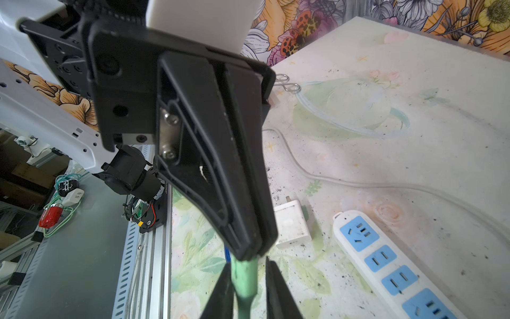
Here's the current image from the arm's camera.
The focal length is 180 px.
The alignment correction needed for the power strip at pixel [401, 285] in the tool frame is 6.6 in to the right and 4.4 in down.
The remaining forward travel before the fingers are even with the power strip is 2.5 in.
